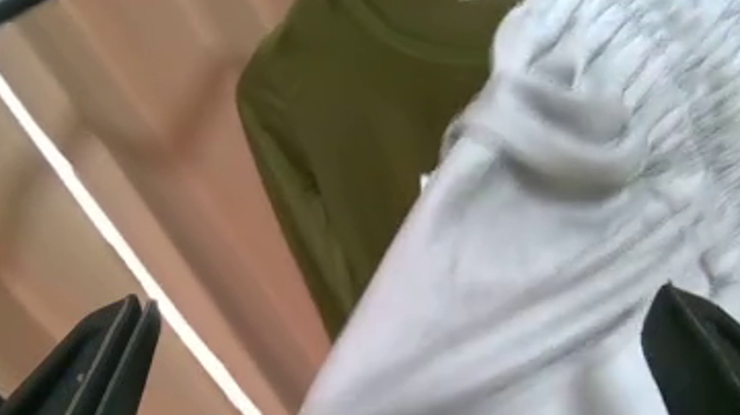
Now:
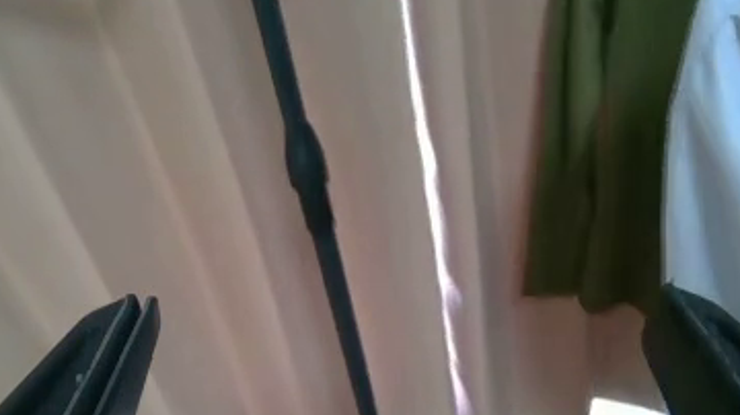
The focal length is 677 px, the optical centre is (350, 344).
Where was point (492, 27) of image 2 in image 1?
[232, 231]
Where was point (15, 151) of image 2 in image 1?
out of view
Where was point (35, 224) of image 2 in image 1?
out of view
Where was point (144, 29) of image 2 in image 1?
out of view
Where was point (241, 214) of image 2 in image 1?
out of view
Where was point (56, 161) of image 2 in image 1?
out of view
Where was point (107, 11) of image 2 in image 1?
out of view
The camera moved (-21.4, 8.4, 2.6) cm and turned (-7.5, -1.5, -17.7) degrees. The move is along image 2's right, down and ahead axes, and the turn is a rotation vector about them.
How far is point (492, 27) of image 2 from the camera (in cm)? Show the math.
Same point in image 1: (232, 231)
Lens distortion: small
Corrected for the turn = (232, 231) rotated by (7.5, 1.5, 17.7) degrees = (301, 110)
Shift in x = 301 - 492 = -191 px
Pixels from centre = 301 - 350 = -49 px
Depth = (focal length * move right - pixels from centre * move ahead) / shift = (677 * (-21.4) - (-49) * 2.6) / (-191) = (-14487.8 - (-127.4)) / (-191) = -14360.4 / (-191) = 75.2 cm
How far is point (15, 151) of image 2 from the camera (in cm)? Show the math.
Same point in image 1: out of view, so can't triangulate
Estimated depth ~ 63.2 cm
